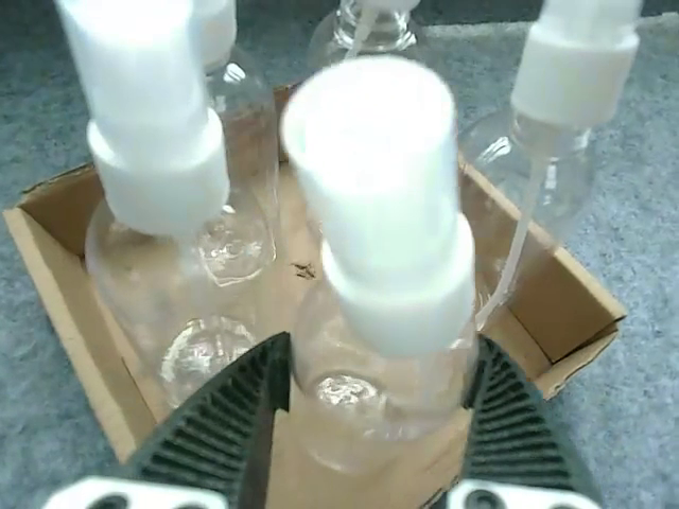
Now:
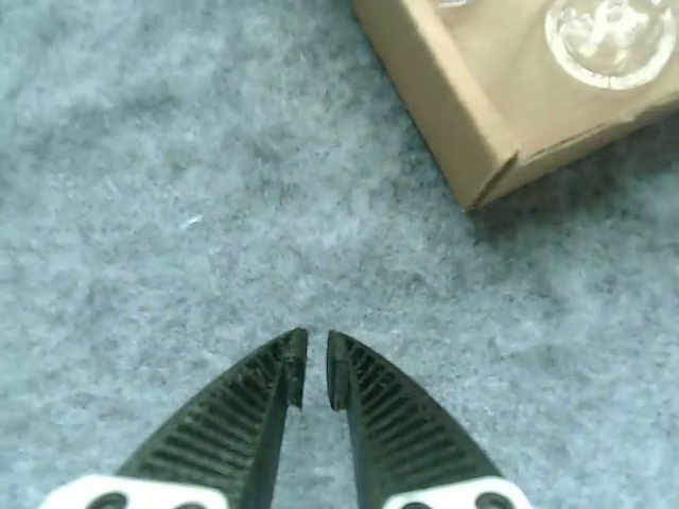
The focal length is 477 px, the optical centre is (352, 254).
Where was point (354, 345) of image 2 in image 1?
on the gripper
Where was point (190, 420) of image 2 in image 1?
on the gripper
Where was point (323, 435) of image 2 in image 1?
out of view
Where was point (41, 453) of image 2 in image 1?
out of view
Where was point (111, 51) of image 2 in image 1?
out of view
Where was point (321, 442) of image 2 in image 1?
out of view
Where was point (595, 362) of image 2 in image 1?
out of view
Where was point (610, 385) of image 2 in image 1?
out of view
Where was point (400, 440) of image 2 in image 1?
on the gripper
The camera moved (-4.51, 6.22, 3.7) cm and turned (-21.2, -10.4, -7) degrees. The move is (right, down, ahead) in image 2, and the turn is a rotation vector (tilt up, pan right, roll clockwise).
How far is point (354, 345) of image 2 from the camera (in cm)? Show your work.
Same point in image 1: it moves with the camera, so can't triangulate
Estimated depth ~ 11.8 cm
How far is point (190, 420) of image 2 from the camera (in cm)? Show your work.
Same point in image 1: it moves with the camera, so can't triangulate
Estimated depth ~ 9.0 cm
